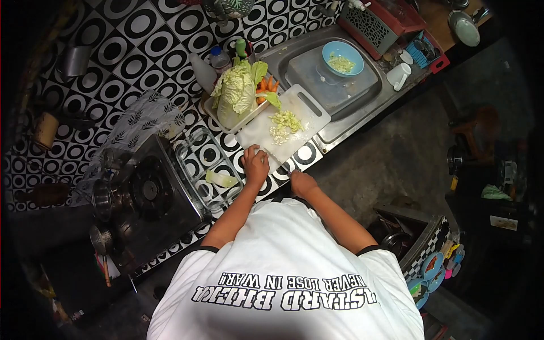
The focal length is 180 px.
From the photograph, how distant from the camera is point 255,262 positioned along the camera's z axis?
249 mm

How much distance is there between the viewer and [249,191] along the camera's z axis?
1.675ft

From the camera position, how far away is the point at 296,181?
0.565 m

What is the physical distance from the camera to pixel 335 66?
22.81 inches

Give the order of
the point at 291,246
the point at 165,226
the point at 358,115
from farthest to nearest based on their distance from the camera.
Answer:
the point at 358,115
the point at 165,226
the point at 291,246

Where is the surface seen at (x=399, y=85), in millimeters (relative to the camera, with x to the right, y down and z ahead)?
(590, -399, 583)

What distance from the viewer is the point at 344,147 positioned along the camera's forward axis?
1443 mm

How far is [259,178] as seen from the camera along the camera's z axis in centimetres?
54.9

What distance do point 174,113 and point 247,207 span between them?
19.97 inches

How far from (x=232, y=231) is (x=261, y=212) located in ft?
0.307

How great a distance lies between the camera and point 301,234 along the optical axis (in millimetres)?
332

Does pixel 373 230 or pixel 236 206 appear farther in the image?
pixel 373 230

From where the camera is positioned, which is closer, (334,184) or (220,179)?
(220,179)

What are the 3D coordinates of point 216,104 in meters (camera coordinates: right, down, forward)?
(-0.194, -0.225, 0.544)

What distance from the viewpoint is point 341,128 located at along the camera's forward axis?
0.625 metres

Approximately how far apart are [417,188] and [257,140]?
1849 mm

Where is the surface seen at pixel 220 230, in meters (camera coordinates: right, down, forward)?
(-0.126, 0.144, 0.390)

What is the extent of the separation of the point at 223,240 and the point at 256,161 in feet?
0.892

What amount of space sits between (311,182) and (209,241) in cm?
34.3

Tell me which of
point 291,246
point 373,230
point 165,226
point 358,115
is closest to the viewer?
point 291,246

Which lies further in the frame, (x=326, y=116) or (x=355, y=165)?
(x=355, y=165)

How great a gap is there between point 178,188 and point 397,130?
1.923 metres

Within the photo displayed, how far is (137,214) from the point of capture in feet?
1.711
